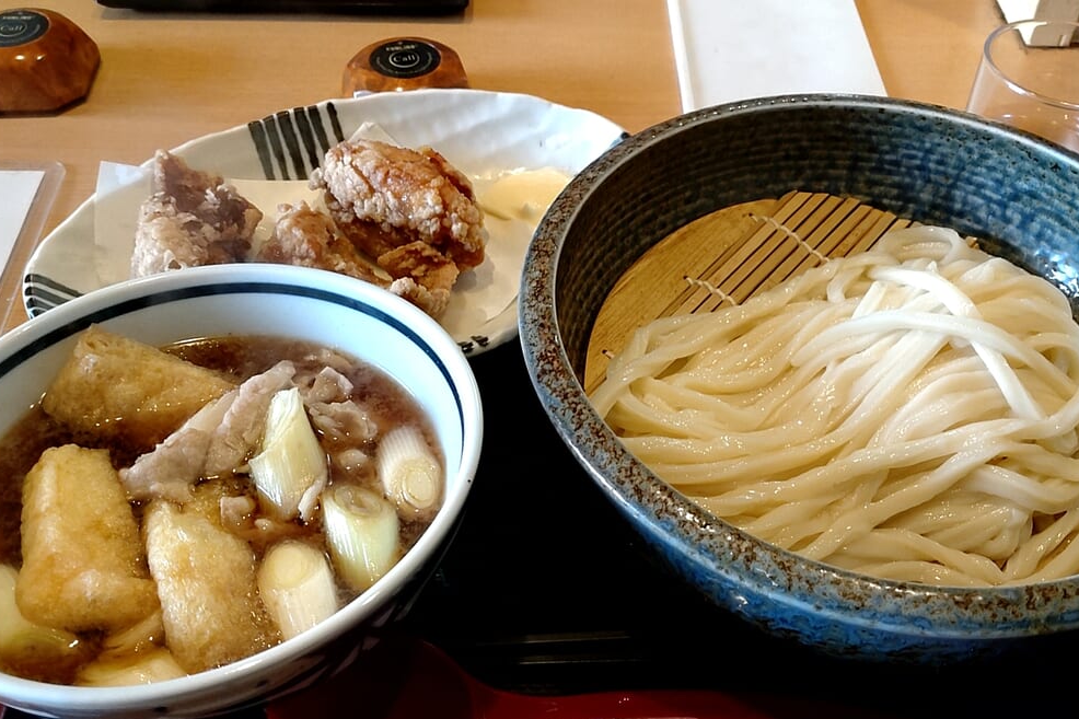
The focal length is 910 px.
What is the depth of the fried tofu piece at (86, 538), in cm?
25.5
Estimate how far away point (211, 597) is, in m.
0.252
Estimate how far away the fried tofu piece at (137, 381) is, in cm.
29.8
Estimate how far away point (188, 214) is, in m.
0.404
